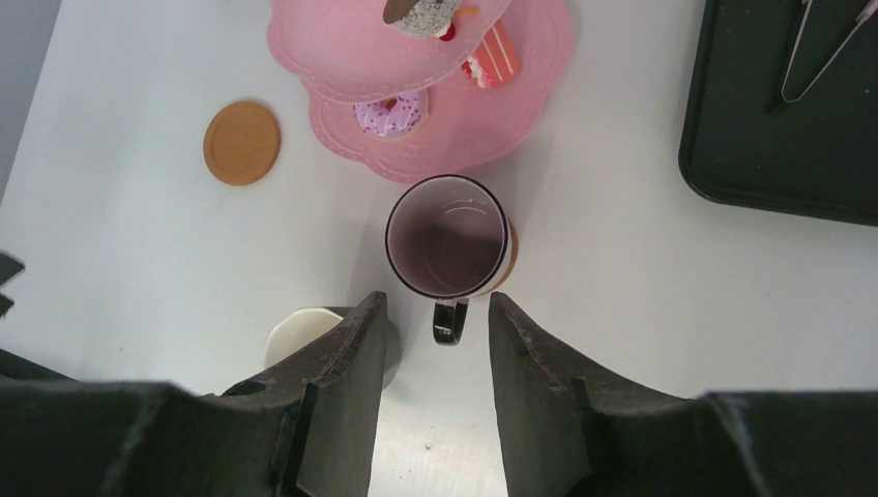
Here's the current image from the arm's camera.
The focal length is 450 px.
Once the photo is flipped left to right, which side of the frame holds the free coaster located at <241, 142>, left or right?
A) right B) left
A
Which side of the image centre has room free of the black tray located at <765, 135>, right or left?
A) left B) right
A
